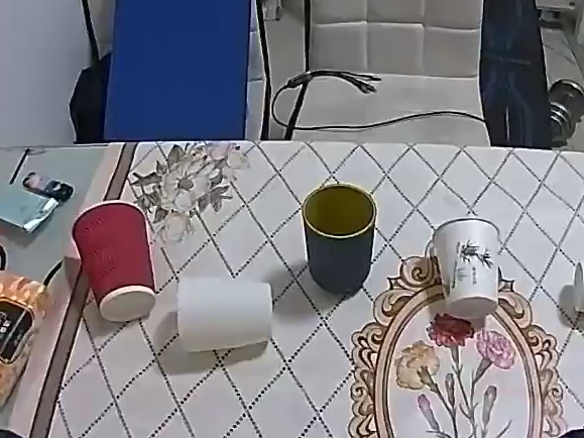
Operator: Looking at the picture, would you say the plain white cup seen at (224,315) is left or right of the red paper cup seen at (112,260)?
Robot: Right.
Operator: Is the red paper cup seen at (112,260) less than 0.057 m wide from edge to edge? (yes/no)
Robot: No.
